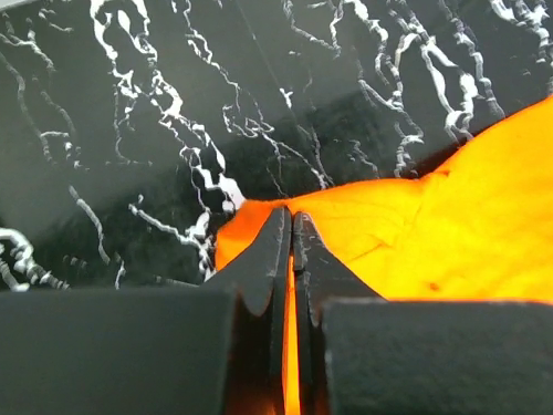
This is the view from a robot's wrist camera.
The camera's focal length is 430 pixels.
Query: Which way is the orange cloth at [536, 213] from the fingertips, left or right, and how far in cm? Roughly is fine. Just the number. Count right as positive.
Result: +20
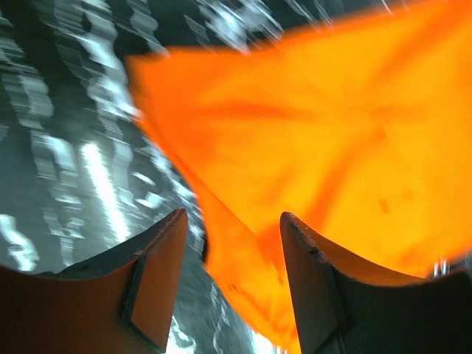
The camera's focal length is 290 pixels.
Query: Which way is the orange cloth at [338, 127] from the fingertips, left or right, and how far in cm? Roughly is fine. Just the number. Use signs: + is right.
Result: +9
